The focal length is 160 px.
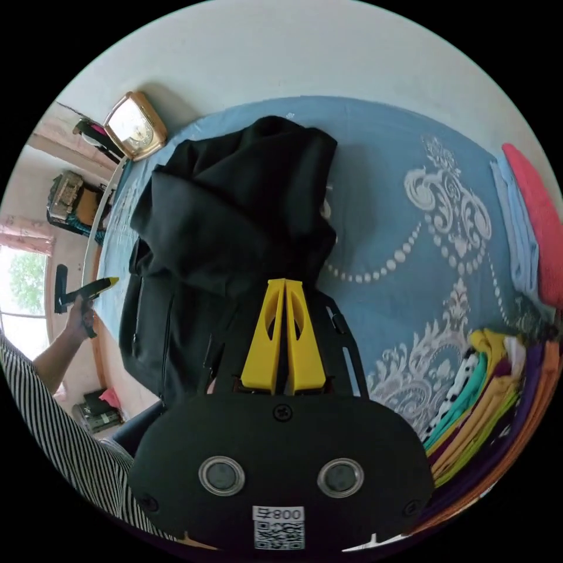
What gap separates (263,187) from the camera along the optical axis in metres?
0.28

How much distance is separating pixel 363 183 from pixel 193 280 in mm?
393

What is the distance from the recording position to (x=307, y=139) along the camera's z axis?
0.26 meters

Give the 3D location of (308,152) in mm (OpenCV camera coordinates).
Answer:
(49, -267, 262)

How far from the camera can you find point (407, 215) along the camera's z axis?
0.811ft

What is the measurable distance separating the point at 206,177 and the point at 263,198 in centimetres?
14.9

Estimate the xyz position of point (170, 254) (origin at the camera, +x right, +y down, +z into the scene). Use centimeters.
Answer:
(-25.0, -6.8, 30.7)

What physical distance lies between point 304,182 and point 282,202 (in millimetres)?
54

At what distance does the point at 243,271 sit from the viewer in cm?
27.9

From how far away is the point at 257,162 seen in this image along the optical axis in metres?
0.27

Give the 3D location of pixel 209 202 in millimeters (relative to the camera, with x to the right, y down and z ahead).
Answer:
(-148, -167, 284)

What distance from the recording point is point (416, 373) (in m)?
0.22

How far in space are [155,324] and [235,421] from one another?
19.86 inches

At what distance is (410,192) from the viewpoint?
245 mm

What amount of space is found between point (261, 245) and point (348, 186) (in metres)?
0.21

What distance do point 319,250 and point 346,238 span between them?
0.06m

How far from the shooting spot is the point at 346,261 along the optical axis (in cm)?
27.9

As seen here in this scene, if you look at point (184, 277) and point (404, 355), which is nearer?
point (404, 355)

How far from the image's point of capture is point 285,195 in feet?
0.94
